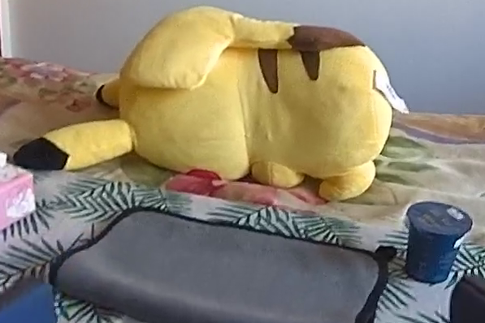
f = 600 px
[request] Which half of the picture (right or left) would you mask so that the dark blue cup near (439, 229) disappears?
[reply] right
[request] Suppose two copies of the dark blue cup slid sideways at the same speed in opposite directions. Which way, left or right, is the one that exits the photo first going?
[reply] right
